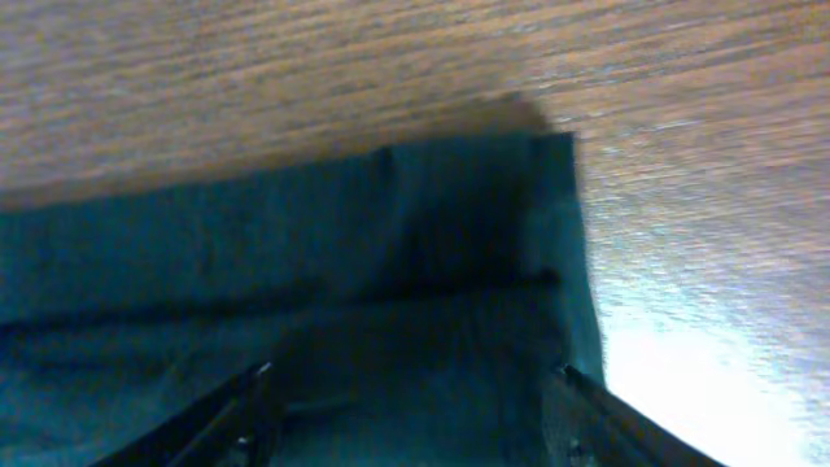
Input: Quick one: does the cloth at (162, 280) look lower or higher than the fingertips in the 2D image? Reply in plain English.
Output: The cloth at (162, 280) is higher in the 2D image.
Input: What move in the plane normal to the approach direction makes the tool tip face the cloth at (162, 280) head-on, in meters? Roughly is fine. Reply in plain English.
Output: 0.07 m left and 0.01 m up in the gripper's own frame.
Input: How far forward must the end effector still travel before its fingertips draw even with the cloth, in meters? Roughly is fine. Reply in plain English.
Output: It's 0.02 m.
